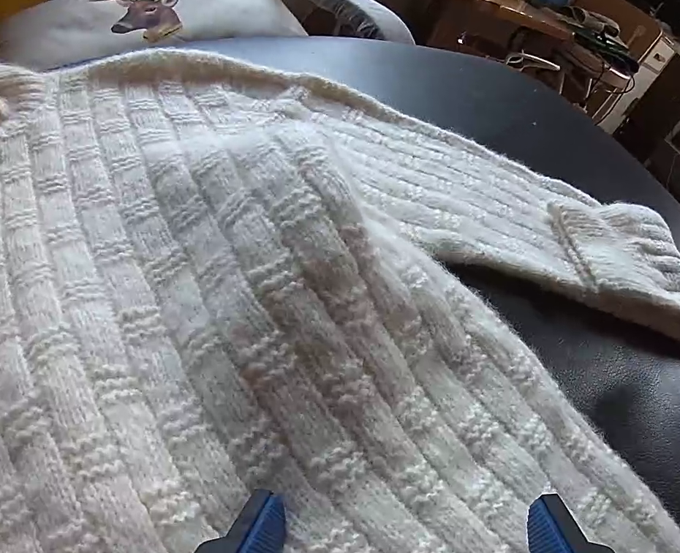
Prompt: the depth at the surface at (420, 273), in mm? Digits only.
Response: 164

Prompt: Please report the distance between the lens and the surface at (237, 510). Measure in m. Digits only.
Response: 0.109

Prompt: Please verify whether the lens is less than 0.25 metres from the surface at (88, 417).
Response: Yes.

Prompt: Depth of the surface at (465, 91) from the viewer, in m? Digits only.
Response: 0.397

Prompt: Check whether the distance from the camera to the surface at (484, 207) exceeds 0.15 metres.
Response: Yes.

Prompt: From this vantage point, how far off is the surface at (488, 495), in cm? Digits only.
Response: 12.4

